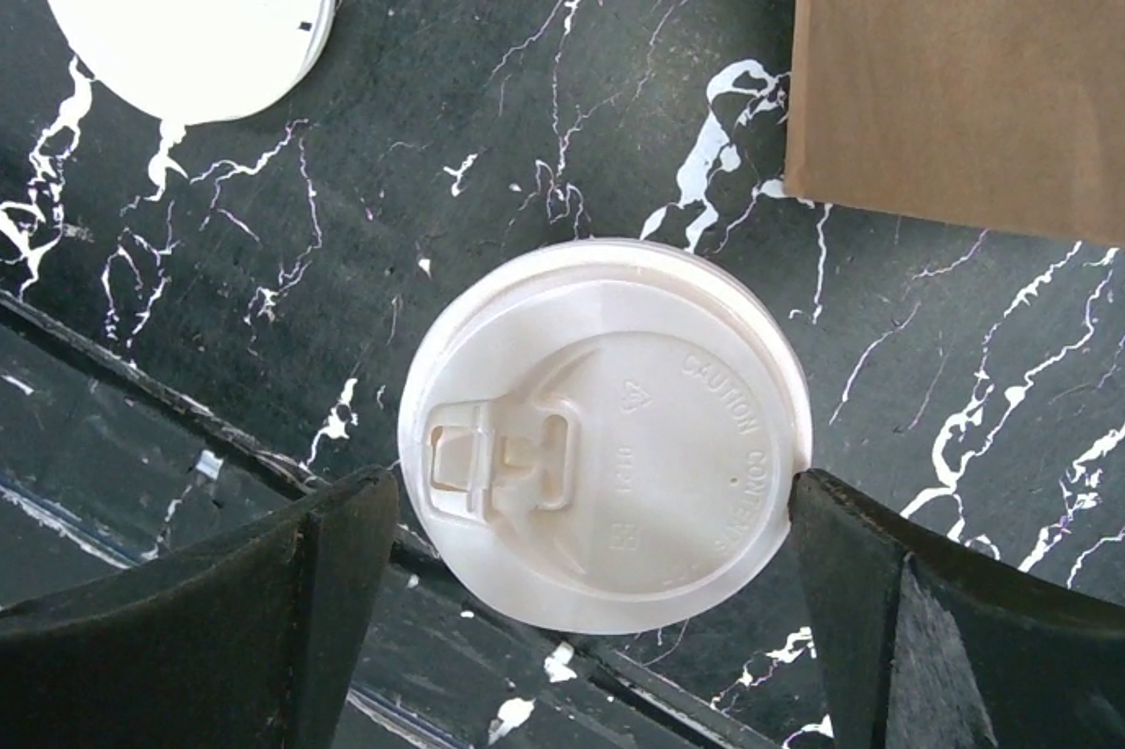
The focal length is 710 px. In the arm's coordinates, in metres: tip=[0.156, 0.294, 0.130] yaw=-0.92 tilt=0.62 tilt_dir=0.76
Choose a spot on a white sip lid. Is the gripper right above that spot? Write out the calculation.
White sip lid: pixel (606, 408)
Spot straight below the gripper: (587, 482)
Error right in the picture ≈ 0.004 m
Error up in the picture ≈ 0.017 m
Picture right, in the arm's axes = (cos(yaw), sin(yaw)) = (cos(-0.92), sin(-0.92)) = (0.606, -0.796)
Picture up, in the arm's axes = (-sin(yaw), cos(yaw)) = (0.796, 0.606)
Move = error right × picture right + error up × picture up = 0.004 × (0.606, -0.796) + 0.017 × (0.796, 0.606) = (0.016, 0.007) m
New position = tip + move = (0.156, 0.294) + (0.016, 0.007) = (0.172, 0.301) m
Distance to move = √(0.016² + 0.007²) = 0.017 m
Lined up (within 0.02 m)? 0.017 < 0.02, so yes
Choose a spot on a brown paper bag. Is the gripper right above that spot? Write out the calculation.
Brown paper bag: pixel (1101, 121)
Spot straight below the gripper: (587, 482)
Error right in the picture ≈ 0.070 m
Error up in the picture ≈ 0.066 m
Picture right, in the arm's axes = (cos(yaw), sin(yaw)) = (cos(-0.92), sin(-0.92)) = (0.606, -0.796)
Picture up, in the arm's axes = (-sin(yaw), cos(yaw)) = (0.796, 0.606)
Move = error right × picture right + error up × picture up = 0.070 × (0.606, -0.796) + 0.066 × (0.796, 0.606) = (0.095, -0.016) m
New position = tip + move = (0.156, 0.294) + (0.095, -0.016) = (0.251, 0.278) m
Distance to move = √(0.095² + (-0.016)²) = 0.096 m
Lined up (within 0.02 m)? 0.096 ≥ 0.02, so no
